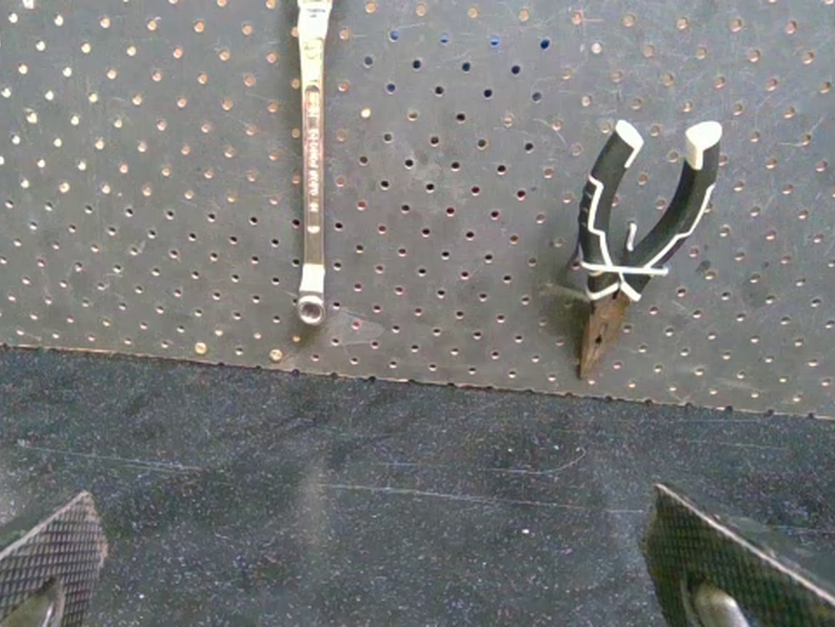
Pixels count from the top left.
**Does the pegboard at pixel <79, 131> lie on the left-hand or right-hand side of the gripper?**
The answer is left.

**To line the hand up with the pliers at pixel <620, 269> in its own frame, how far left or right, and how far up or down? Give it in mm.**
You'd move 125 millimeters right and 37 millimeters down.

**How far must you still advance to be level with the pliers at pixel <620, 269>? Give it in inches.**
8.5 inches or so.

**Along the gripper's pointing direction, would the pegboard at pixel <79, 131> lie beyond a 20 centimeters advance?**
yes

